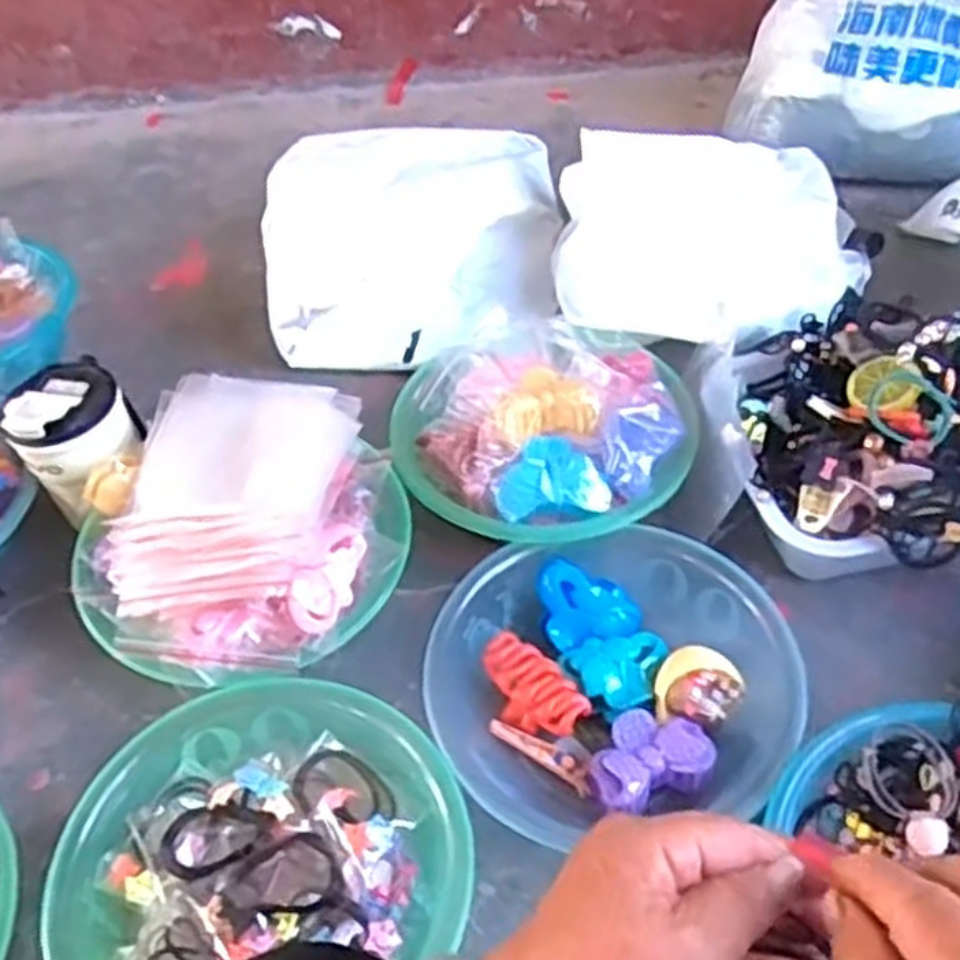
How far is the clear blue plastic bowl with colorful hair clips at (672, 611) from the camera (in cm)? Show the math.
Edges: (421, 687), (808, 687)
Physical span: about 26.2 cm
Span in the image = 808 - 421 = 387 px
Focal length: about 1000 px
Distance = focal length * physical span / span in the image = 1000 * 26.2 / 387 = 67.7 cm
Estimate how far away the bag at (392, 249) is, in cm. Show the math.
Edges: (260, 230), (561, 230)
Physical span: about 29.9 cm
Span in the image = 561 - 260 = 301 px
Distance = focal length * physical span / span in the image = 1000 * 29.9 / 301 = 99.3 cm
